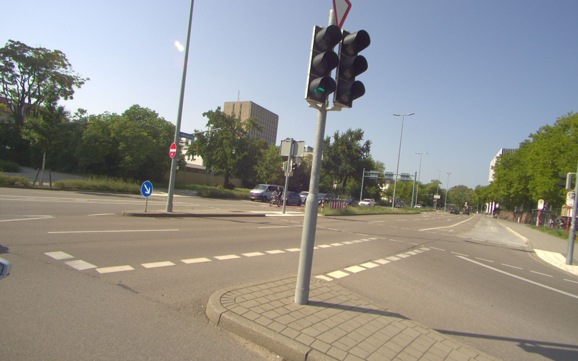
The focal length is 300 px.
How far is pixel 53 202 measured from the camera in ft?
40.8

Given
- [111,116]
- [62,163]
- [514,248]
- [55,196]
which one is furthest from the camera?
[62,163]

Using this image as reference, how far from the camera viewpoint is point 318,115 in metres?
3.55

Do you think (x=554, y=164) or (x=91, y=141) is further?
(x=554, y=164)

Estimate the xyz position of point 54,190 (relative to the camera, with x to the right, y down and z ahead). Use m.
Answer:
(-15.39, 0.14, 19.37)

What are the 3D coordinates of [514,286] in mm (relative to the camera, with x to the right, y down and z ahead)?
(5069, 2129, 6727)

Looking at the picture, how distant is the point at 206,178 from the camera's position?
179 ft

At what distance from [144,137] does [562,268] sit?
30.1 m

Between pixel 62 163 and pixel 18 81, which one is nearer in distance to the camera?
pixel 62 163

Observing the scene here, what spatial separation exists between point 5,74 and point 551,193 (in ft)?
269

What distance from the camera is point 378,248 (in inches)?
350

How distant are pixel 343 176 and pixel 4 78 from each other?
6665 cm

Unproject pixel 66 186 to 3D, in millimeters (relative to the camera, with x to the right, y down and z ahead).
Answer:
(-15452, -160, 20530)

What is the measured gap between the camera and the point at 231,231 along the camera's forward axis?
933 cm

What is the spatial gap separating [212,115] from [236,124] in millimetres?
6357

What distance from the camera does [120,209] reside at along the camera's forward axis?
12328mm

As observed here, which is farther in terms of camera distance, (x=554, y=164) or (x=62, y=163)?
(x=554, y=164)

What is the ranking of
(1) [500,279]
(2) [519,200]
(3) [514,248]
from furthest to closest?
(2) [519,200] > (3) [514,248] > (1) [500,279]

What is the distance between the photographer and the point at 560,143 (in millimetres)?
44422

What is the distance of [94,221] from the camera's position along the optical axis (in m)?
8.45

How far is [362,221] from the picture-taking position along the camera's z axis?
18.8m

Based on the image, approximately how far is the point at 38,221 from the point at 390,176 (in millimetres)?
62704

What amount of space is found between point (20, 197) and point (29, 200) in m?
1.28
